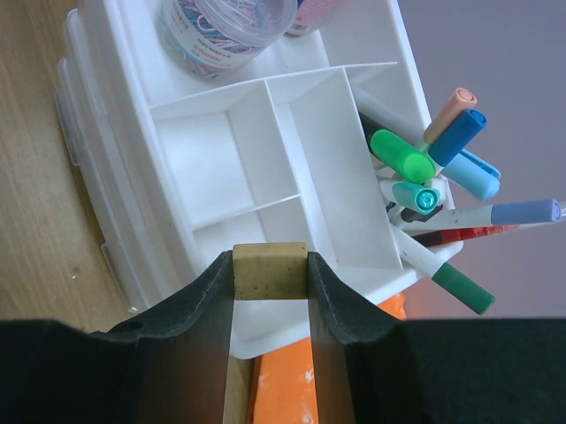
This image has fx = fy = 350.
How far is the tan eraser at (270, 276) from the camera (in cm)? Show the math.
Actual size ≈ 2.3 cm
Edges: (269, 243), (271, 300)
Size in the image = √((271 − 269)² + (300 − 243)²) = 57 px
Distance = focal length × actual size / size in the image = 350 × 2.3 / 57 = 14.1 cm
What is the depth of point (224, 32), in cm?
16.7
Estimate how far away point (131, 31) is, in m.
0.184
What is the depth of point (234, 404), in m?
0.406
